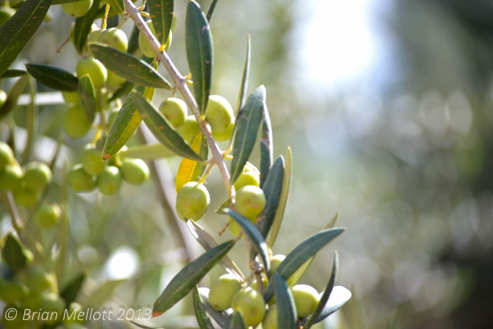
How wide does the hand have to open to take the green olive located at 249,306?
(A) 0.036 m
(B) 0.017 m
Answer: B
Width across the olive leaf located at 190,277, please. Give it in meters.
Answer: 0.010 m
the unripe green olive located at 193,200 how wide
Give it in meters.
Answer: 0.017 m
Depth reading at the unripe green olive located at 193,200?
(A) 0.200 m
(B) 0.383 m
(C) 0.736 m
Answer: B
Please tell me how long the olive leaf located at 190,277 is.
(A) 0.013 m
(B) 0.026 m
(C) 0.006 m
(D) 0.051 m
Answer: D
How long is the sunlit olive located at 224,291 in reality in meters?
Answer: 0.018 m
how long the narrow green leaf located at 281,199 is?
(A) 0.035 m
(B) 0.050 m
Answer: B
